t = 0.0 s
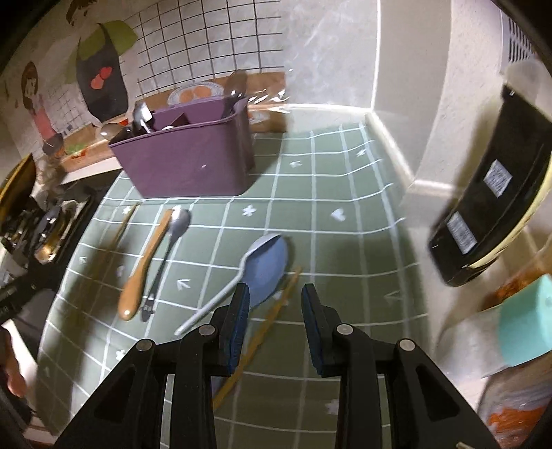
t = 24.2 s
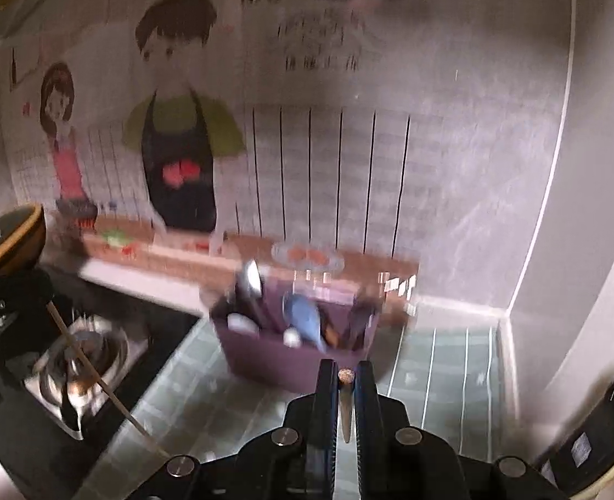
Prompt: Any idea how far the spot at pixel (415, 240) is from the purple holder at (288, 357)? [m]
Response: approximately 0.226 m

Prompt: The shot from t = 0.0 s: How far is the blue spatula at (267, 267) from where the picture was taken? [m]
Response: approximately 0.190 m

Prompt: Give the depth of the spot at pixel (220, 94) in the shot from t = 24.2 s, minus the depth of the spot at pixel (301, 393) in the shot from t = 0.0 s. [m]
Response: 0.308 m

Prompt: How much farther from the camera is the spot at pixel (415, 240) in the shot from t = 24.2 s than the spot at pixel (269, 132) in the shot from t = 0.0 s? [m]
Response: 0.088 m

